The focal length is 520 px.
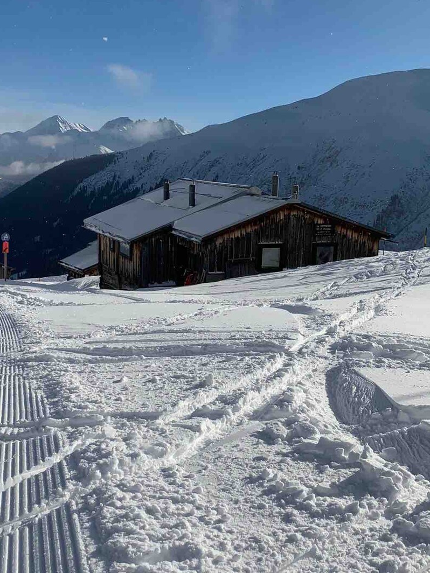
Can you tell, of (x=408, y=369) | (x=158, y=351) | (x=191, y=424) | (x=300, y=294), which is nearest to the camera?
(x=191, y=424)

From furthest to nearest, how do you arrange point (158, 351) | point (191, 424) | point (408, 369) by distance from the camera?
point (158, 351), point (408, 369), point (191, 424)

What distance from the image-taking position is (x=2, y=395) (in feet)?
19.4

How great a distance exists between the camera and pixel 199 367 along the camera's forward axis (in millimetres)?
6670

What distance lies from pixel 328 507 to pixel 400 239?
81.7m

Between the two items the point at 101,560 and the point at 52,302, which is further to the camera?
the point at 52,302

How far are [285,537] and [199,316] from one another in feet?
22.5

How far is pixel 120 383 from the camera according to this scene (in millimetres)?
6100

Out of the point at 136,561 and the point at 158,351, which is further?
the point at 158,351

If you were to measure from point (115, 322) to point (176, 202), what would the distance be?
17.6 metres

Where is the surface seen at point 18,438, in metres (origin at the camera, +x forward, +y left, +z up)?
(4.72, 1.80, -1.39)

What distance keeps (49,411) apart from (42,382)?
1.04 metres

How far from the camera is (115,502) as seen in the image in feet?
11.7

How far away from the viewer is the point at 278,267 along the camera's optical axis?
22.8 m

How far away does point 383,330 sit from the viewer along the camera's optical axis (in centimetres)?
811

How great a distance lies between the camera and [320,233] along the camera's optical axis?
2320 cm

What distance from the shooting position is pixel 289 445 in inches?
178

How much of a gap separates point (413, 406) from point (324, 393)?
0.95 meters

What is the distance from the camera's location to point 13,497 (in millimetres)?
3731

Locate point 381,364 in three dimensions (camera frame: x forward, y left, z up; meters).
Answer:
(6.56, -2.04, -0.96)

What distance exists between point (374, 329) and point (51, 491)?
19.2ft

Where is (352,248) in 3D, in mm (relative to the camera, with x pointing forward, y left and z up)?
(23918, -6174, 1707)

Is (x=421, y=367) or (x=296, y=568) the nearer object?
(x=296, y=568)
